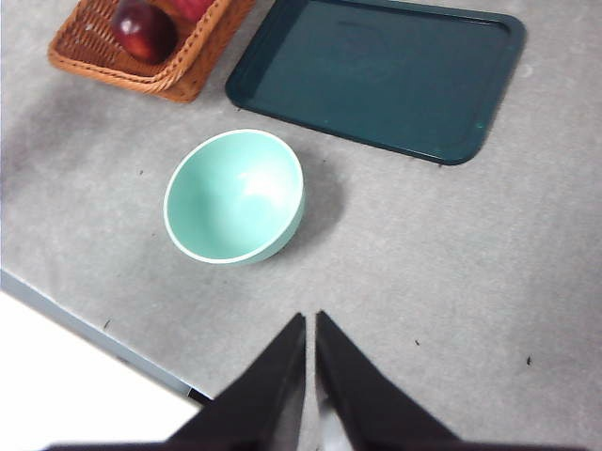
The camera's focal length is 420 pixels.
The distance from the camera to the spot at column 471, row 364 comes out to 29.8 centimeters.
Between the spot at column 417, row 309 and the spot at column 229, row 197, the one that lies farther from the camera is the spot at column 229, row 197.
The distance separating the spot at column 471, row 364 and the spot at column 533, row 61 is roughly 26.9 centimeters.
The spot at column 343, row 111 has a depth from the camera of 40.6 centimeters.
The distance of the spot at column 343, row 111 from the spot at column 411, row 93 is about 6.4 centimeters.
The camera sees the spot at column 533, row 61 at a depth of 37.7 centimeters.
In the real scene, the spot at column 34, row 278 and the spot at column 229, row 197 are separated by 22.3 centimeters, point to point.
